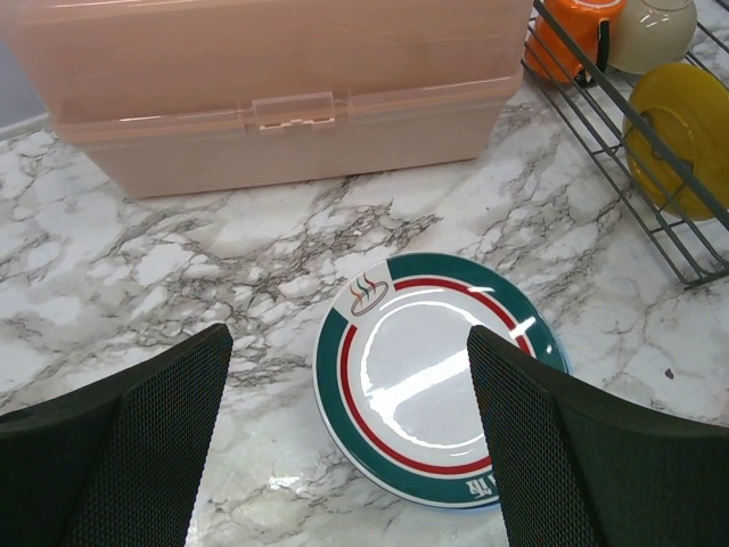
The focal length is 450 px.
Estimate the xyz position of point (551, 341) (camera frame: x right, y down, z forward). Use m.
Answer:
(0.152, 0.051, 0.366)

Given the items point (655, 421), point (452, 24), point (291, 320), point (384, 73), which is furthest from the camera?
point (291, 320)

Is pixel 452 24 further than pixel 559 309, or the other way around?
pixel 559 309

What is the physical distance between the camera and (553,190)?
0.491 metres

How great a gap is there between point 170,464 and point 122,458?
0.022 meters

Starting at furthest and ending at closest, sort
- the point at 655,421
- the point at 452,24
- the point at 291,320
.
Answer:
the point at 291,320 → the point at 452,24 → the point at 655,421

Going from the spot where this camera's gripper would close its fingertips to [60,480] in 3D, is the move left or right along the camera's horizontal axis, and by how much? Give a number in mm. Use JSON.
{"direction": "left", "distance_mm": 42}

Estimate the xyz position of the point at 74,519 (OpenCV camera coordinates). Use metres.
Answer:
(-0.048, 0.039, 0.073)

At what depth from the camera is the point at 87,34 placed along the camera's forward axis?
320 millimetres

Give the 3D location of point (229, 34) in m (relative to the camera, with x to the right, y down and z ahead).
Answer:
(-0.105, -0.185, 0.335)

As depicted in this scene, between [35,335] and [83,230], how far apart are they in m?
0.118

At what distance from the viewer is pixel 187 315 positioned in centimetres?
42.5

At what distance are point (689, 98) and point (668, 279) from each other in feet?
0.557

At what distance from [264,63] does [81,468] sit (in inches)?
13.81

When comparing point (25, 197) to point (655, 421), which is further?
point (25, 197)

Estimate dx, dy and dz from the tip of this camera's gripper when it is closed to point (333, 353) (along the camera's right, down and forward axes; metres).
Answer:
(-0.020, 0.039, 0.195)

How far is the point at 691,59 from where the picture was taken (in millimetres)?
587

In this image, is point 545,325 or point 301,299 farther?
point 301,299

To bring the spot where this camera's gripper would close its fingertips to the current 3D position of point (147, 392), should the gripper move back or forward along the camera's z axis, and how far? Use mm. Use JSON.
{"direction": "back", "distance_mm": 54}

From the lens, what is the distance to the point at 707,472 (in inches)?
1.92

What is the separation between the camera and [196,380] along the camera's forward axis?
12.2 cm

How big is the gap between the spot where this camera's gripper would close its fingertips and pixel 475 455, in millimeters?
229

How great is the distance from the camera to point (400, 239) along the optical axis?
18.22 inches

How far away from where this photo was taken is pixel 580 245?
459 millimetres

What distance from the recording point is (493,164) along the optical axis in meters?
0.508

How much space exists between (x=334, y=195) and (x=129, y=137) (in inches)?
7.98

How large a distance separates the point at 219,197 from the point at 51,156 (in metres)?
0.217
